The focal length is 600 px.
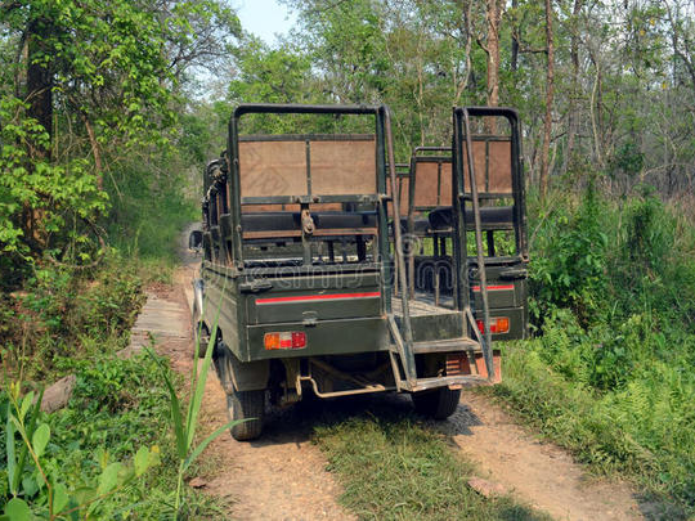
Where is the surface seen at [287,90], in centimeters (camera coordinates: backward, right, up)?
(-2546, -255, 724)

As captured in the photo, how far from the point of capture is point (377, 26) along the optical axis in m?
20.7

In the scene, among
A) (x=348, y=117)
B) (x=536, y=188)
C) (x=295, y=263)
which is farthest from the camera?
(x=348, y=117)

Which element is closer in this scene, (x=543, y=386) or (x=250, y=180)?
(x=250, y=180)

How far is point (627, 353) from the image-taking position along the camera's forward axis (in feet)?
21.5

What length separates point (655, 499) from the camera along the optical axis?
4.04m

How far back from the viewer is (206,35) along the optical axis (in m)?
21.3

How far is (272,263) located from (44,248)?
620 centimetres

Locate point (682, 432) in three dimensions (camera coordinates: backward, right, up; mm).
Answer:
(-4742, 2654, -1365)

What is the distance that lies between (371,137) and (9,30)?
414 inches

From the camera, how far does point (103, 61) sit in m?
9.95

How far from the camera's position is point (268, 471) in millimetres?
4665

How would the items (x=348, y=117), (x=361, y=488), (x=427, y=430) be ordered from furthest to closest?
(x=348, y=117) > (x=427, y=430) > (x=361, y=488)

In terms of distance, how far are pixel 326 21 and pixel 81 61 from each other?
1685 cm

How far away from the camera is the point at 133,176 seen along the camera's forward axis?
14.8m

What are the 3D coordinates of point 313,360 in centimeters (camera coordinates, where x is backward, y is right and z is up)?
(-480, -27, -81)

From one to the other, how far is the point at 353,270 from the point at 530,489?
6.64 feet

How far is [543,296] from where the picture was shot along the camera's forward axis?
7933 mm

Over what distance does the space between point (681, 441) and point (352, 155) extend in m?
3.42

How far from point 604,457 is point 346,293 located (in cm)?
235

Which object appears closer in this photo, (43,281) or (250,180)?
(250,180)

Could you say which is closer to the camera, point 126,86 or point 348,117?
point 126,86

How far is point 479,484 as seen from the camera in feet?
13.6
